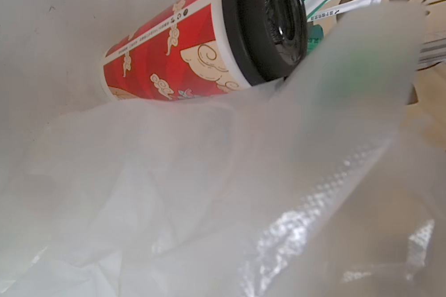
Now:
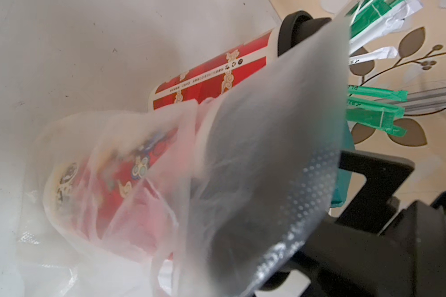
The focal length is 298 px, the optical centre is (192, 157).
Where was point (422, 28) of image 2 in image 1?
out of view
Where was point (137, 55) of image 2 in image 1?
[82, 13]
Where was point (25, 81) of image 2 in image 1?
out of view
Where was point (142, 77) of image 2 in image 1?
[90, 39]
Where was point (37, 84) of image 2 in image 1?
out of view
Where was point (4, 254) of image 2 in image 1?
out of view
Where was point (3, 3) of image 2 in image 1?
out of view
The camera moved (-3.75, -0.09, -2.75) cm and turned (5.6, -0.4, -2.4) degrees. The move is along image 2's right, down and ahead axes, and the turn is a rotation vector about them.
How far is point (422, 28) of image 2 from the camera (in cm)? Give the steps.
Match in image 1: out of view, so can't triangulate
Estimated depth ≈ 58.6 cm
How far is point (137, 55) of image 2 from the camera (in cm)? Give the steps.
Match in image 1: (82, 13)
Lens distortion: small, but non-square pixels can throw off triangulation
Estimated depth ≈ 32.0 cm
